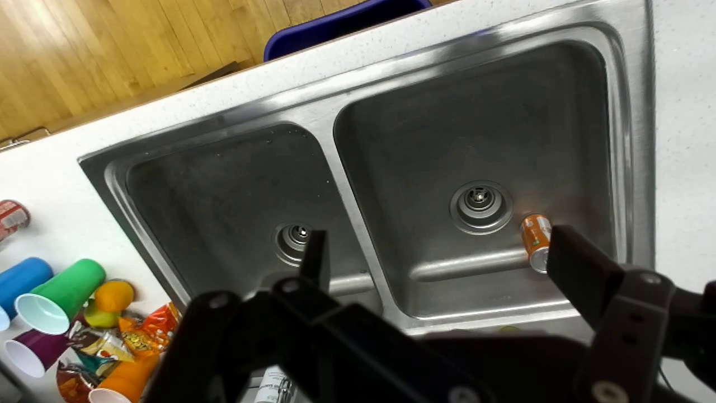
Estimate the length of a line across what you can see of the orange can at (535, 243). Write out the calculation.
True size ≈ 9.9 cm
Endpoints: (535, 214), (535, 270)
Size in the image = 270 - 214 = 56 px
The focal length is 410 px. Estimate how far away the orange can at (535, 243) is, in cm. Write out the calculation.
Depth = focal length · true size / size in the image = 410 · 9.9 / 56 = 72.5 cm
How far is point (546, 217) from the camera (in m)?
0.718
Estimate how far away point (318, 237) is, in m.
0.146
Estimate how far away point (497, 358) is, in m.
0.090
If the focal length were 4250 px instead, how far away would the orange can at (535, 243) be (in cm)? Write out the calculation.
Depth = focal length · true size / size in the image = 4250 · 9.9 / 56 = 751.3 cm
